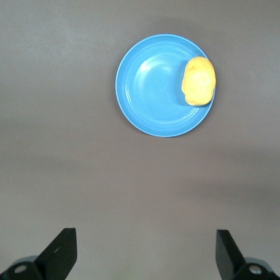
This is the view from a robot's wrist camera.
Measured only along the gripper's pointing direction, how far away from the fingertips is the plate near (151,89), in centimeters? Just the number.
34.9
